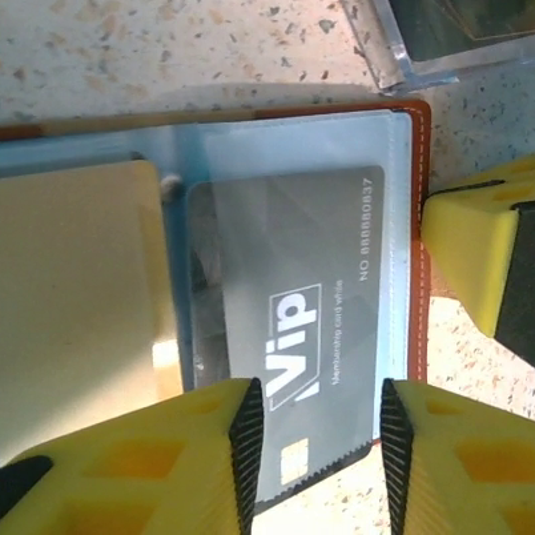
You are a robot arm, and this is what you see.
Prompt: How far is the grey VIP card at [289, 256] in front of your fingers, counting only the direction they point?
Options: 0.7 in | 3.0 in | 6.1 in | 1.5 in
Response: 1.5 in

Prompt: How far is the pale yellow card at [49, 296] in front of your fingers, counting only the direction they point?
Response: 0.2 in

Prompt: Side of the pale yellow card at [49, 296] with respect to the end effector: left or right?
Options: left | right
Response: left

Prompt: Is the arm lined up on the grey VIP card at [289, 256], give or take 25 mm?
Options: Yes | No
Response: Yes

